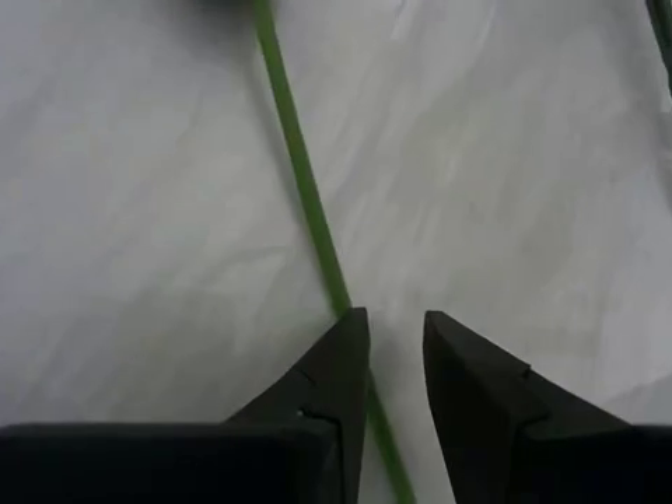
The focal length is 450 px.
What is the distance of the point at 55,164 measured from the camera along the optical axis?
9.1 centimetres

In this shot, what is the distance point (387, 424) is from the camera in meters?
0.107

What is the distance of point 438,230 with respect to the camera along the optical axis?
122mm

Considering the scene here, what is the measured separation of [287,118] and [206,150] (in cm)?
2.1

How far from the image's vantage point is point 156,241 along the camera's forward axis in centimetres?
9.4

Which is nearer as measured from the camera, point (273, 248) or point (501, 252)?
point (273, 248)

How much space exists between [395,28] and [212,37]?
52 mm

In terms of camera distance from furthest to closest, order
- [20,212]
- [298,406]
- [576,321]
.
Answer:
1. [576,321]
2. [20,212]
3. [298,406]

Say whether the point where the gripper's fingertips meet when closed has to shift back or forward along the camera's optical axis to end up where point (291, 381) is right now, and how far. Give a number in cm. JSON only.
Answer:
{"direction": "back", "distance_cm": 3.8}

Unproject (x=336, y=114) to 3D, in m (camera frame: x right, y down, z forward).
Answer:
(0.000, -0.036, 0.118)

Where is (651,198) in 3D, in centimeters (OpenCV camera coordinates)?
(11.4, -1.9, 15.7)

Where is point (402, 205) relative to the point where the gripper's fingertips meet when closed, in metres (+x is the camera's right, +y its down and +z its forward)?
(0.003, -0.033, 0.011)

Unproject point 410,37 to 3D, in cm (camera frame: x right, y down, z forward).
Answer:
(2.2, -6.2, 13.1)

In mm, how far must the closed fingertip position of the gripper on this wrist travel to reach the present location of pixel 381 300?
10

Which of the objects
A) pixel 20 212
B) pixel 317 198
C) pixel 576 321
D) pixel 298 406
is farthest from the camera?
pixel 576 321

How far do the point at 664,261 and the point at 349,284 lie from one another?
0.396 ft

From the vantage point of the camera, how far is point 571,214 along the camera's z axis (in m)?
0.142

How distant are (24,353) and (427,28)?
0.129 meters

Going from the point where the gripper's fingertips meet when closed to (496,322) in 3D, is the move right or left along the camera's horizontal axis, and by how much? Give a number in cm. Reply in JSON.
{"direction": "right", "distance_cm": 3.0}

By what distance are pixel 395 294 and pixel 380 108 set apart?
0.166 feet

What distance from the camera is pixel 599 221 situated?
146 mm

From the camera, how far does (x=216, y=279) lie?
3.84 inches

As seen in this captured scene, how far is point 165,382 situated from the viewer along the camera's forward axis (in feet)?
0.297

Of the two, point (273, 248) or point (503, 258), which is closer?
point (273, 248)

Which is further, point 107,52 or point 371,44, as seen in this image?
point 371,44

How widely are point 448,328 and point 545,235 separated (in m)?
0.062

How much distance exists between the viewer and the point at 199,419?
0.092m
